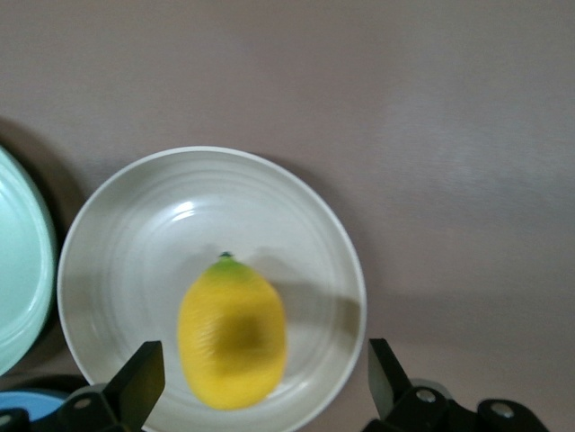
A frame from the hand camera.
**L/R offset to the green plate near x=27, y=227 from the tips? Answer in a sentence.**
To be in line with the green plate near x=27, y=227, the fingertips should slide 6.8 in to the left.

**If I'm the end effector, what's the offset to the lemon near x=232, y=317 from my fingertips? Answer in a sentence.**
The gripper-frame move from the fingertips to the lemon near x=232, y=317 is 0.7 in to the left, 0.3 in up and 0.6 in forward.

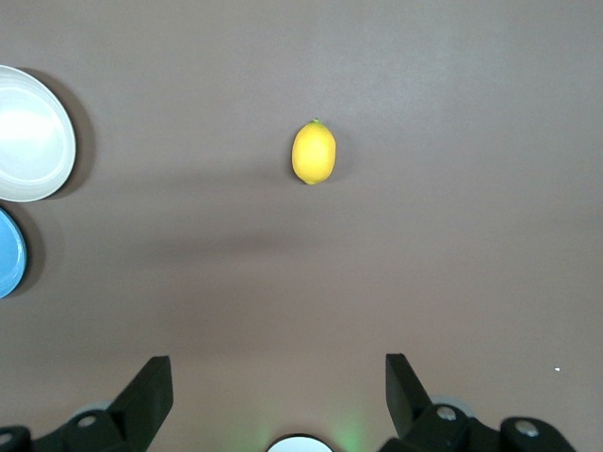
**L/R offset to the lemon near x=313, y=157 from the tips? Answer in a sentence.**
To be in line with the lemon near x=313, y=157, the fingertips should slide 1.1 in to the right.

